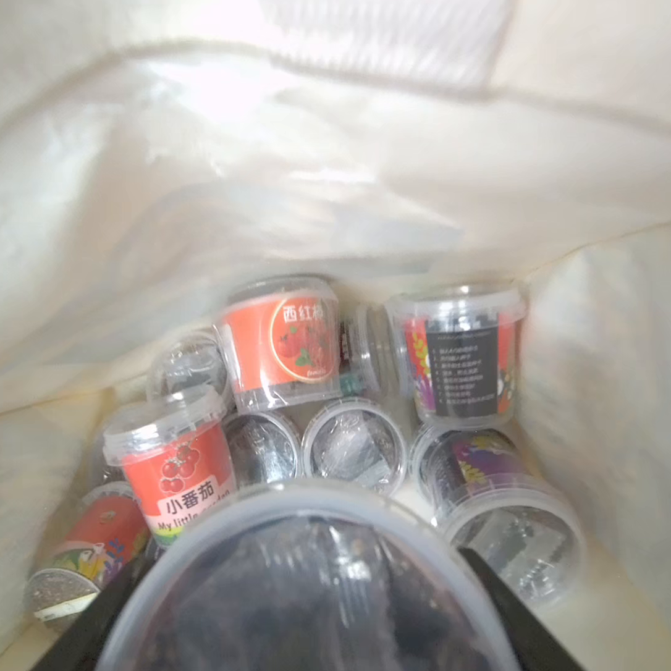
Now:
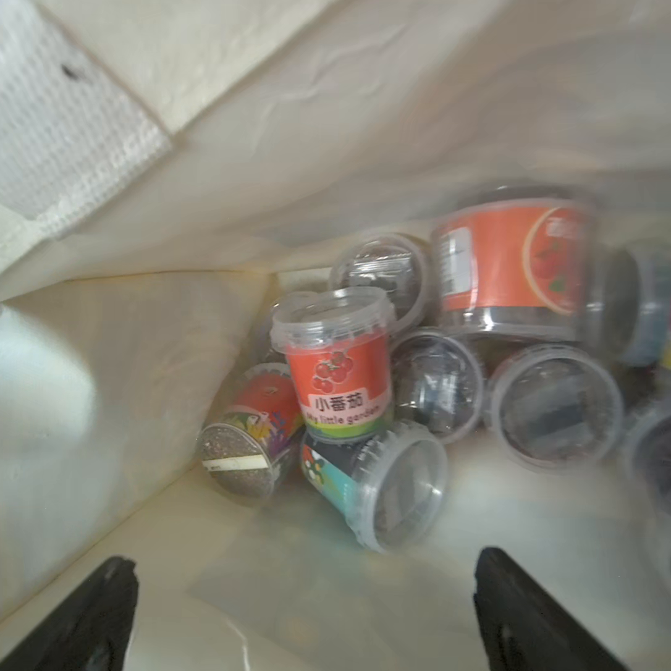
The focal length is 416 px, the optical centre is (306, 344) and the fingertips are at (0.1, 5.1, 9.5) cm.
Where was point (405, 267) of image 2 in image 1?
[214, 358]
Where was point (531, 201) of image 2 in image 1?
[265, 297]
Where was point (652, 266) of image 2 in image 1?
[394, 320]
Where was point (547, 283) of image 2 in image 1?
[293, 360]
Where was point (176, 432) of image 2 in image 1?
out of view
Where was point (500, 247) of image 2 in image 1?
[252, 339]
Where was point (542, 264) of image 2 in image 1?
[286, 346]
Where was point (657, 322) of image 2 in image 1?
[408, 364]
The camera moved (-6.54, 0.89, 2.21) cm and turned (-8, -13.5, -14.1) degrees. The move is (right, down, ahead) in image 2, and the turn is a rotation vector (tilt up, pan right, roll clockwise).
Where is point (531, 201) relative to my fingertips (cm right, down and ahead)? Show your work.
In image 1: (265, 297)
Lens distortion: small
Without the rotation = (265, 297) rotated by (8, 13.5, 14.1) degrees = (383, 240)
Parallax in x = 383 − 531 = -148 px
Pixels from centre = 383 − 306 = 77 px
Depth = (focal length × move right − pixels from centre × move ahead) / parallax = (416 × (-6.54) − 77 × 2.21) / (-148) = (-2720.64 − 170.17) / (-148) = -2890.81 / (-148) = 19.5 cm
Right of the camera ≈ 10.6 cm
Down from the camera ≈ -6.2 cm
Offset = (right, down, depth) − fingertips = (10.6, -6.2, 19.5) − (0.1, 5.1, 9.5) = (10.5, -11.3, 10.0) cm
Would the fingertips close on that exact spot? no
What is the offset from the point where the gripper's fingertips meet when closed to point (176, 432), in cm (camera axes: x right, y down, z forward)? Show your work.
In image 1: out of view, so can't triangulate
Depth by eye ≈ 24.8 cm
Right of the camera ≈ -7.8 cm
Down from the camera ≈ 4.9 cm
Offset = (right, down, depth) − fingertips = (-7.8, 4.9, 24.8) − (0.1, 5.1, 9.5) = (-7.9, -0.2, 15.3) cm
Would the fingertips close on that exact spot? no
